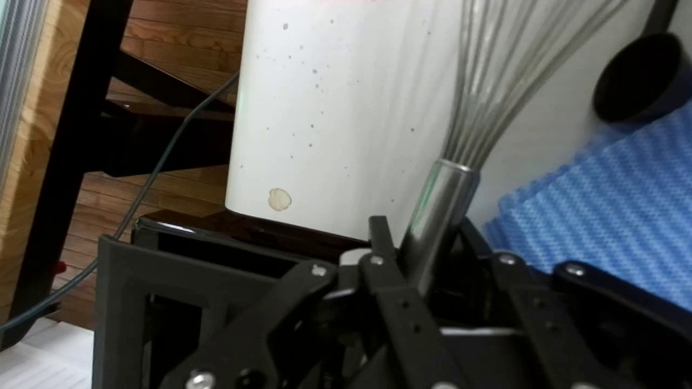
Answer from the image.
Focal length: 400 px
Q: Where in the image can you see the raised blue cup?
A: Not in view.
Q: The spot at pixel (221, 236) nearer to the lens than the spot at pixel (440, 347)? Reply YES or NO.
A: NO.
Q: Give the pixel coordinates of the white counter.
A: (335, 156)
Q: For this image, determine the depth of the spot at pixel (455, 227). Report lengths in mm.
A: Approx. 149 mm.
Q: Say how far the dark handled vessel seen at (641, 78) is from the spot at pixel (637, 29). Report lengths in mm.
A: Approx. 25 mm.
